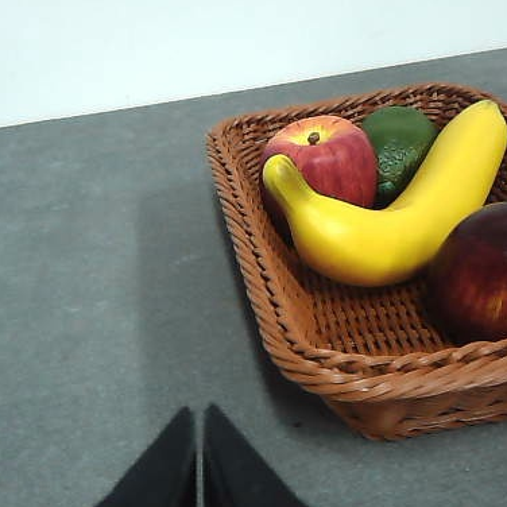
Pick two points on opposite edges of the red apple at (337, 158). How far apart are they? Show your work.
Physical span ≈ 6.3 cm
Opposite edges: (282, 129), (376, 179)
Apparent span = sqrt((376 - 282)^2 + (179 - 129)^2) = 106 px
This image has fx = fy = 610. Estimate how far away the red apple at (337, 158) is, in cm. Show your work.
Distance = focal length * physical span / apparent span = 610 * 6.3 / 106 = 36.3 cm
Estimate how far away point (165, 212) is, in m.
0.470
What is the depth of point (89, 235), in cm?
45.3
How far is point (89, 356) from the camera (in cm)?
33.3
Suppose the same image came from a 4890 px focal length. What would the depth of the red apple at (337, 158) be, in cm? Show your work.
Distance = focal length * physical span / apparent span = 4890 * 6.3 / 106 = 290.6 cm
